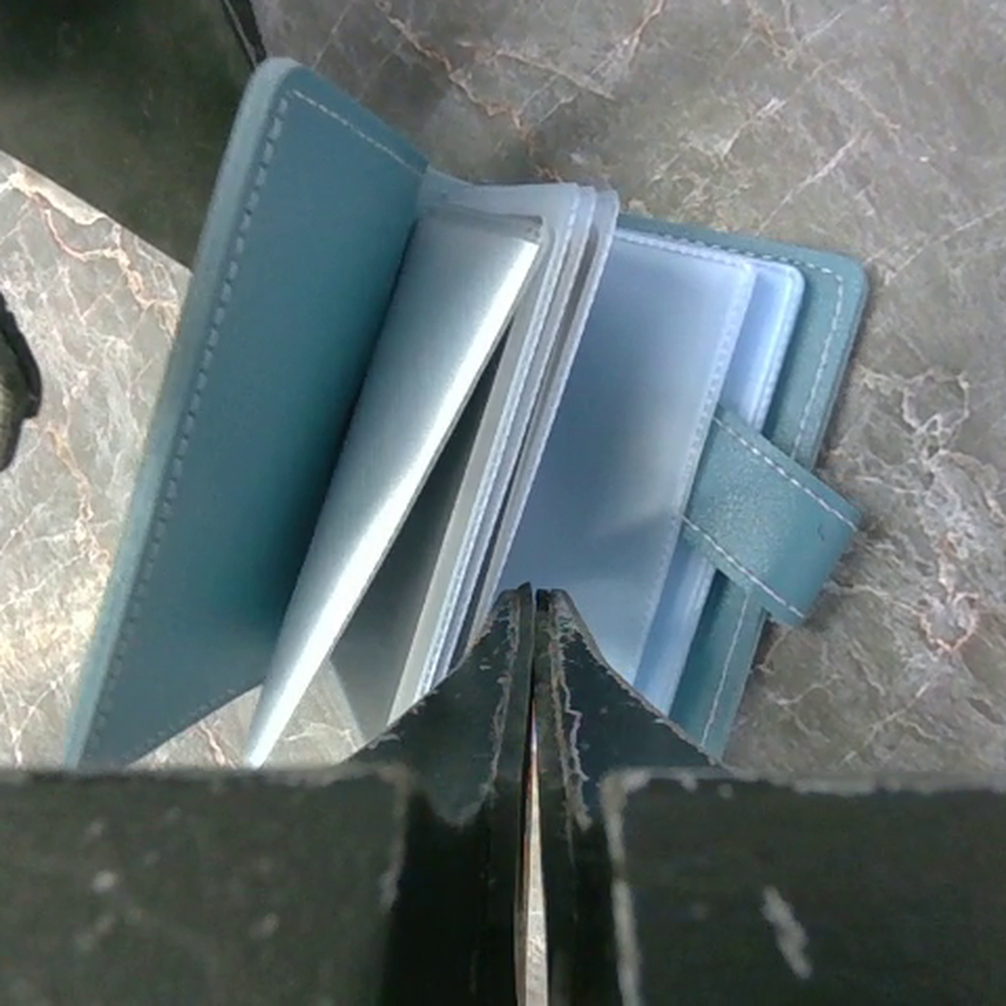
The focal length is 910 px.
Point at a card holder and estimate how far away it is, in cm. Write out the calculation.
Pixel: (330, 187)
Edges: (155, 404), (820, 587)
Span in pixels = sqrt((820 - 155)^2 + (587 - 404)^2) = 690 px
Physical span: about 10.6 cm
Distance = focal length * physical span / span in pixels = 910 * 10.6 / 690 = 14.0 cm
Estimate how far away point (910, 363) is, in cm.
15.2
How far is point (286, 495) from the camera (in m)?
0.147
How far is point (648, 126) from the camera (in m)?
0.168
